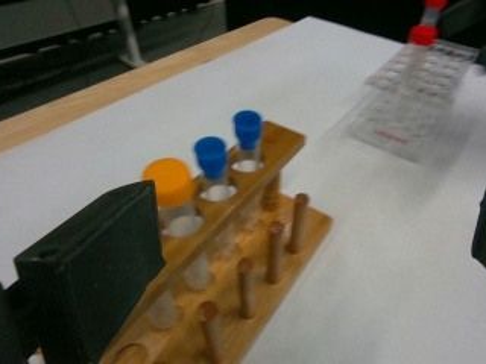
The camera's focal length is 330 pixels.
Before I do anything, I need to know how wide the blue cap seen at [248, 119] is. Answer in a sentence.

In reality, the blue cap seen at [248, 119] is 1.3 cm wide.

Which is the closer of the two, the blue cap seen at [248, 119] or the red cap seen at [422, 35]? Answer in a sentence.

Between the red cap seen at [422, 35] and the blue cap seen at [248, 119], the nearer to the camera turns out to be the blue cap.

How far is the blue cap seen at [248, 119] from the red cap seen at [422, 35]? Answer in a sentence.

The estimated distance from the red cap seen at [422, 35] to the blue cap seen at [248, 119] is 19.3 cm.

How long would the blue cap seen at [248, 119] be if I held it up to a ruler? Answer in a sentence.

In the real world, the longest dimension of the blue cap seen at [248, 119] is about 2.2 cm.

